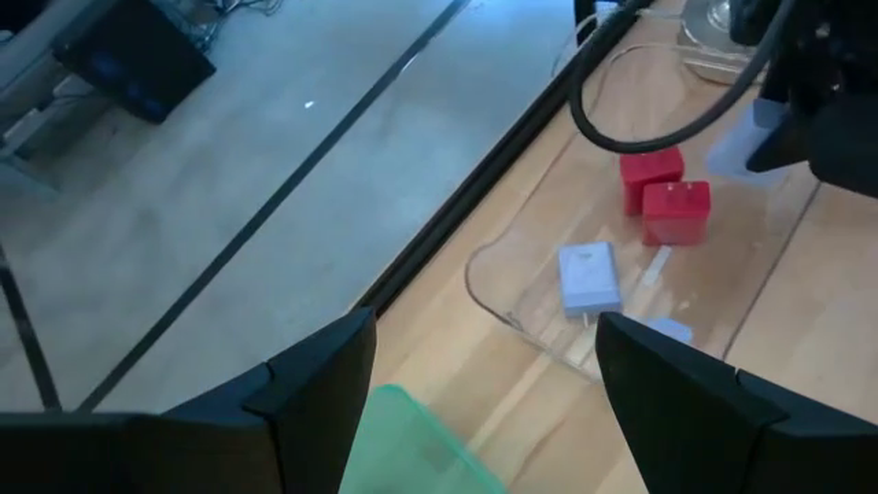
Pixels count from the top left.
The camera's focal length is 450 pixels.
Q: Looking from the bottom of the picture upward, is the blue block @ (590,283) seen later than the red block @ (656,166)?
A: no
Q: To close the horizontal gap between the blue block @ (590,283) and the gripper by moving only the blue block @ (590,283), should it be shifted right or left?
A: left
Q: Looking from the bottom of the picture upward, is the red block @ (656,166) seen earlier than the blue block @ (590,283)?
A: no
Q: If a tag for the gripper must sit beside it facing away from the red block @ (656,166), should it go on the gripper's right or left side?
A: left
